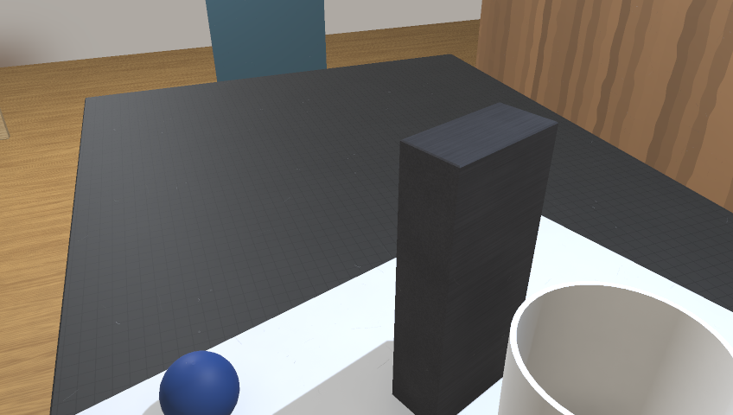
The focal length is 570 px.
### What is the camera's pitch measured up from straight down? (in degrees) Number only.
59

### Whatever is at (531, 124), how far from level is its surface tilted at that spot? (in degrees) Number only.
0

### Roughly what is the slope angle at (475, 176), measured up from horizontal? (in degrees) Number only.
90

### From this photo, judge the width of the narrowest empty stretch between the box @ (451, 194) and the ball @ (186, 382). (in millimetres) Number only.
115

